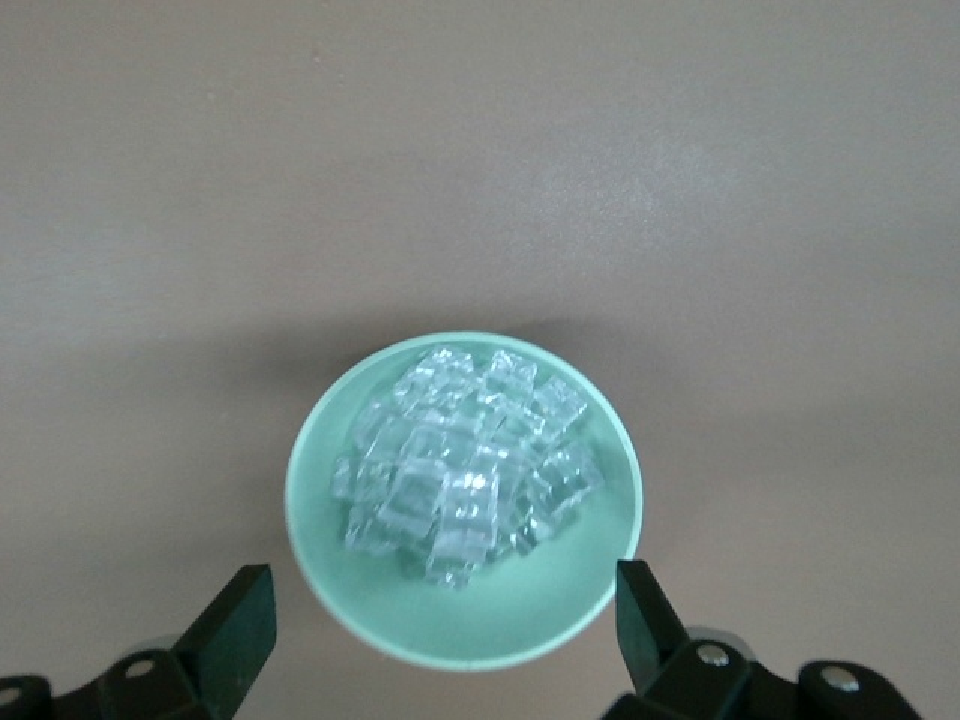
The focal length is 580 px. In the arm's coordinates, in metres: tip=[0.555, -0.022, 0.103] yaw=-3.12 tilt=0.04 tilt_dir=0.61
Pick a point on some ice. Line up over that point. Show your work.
Ice: pixel (459, 465)
Going straight down, the gripper lands at: (464, 467)
Gap right in the image ≈ -0.002 m
Gap up in the image ≈ 0.001 m
Image right, in the arm's axes = (cos(yaw), sin(yaw)) = (cos(-3.12), sin(-3.12)) = (-1.000, -0.022)
Image up, in the arm's axes = (-sin(yaw), cos(yaw)) = (0.022, -1.000)
Move = gap right × image right + gap up × image up = -0.002 × (-1.000, -0.022) + 0.001 × (0.022, -1.000) = (0.002, -0.001) m
Goal = tip + move = (0.555, -0.022) + (0.002, -0.001) = (0.557, -0.023) m
Distance to move = √(0.002² + (-0.001)²) = 0.002 m
Lined up before the move (within 0.02 m)? 0.002 < 0.02, so yes
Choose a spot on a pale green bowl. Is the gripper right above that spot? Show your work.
Pale green bowl: pixel (450, 639)
Going straight down, the gripper lands at: (464, 467)
Gap right in the image ≈ -0.005 m
Gap up in the image ≈ -0.069 m
Image right, in the arm's axes = (cos(yaw), sin(yaw)) = (cos(-3.12), sin(-3.12)) = (-1.000, -0.022)
Image up, in the arm's axes = (-sin(yaw), cos(yaw)) = (0.022, -1.000)
Move = gap right × image right + gap up × image up = -0.005 × (-1.000, -0.022) + (-0.069) × (0.022, -1.000) = (0.003, 0.069) m
Goal = tip + move = (0.555, -0.022) + (0.003, 0.069) = (0.558, 0.047) m
Distance to move = √(0.003² + 0.069²) = 0.069 m
Lined up (within 0.02 m)? 0.069 ≥ 0.02, so no
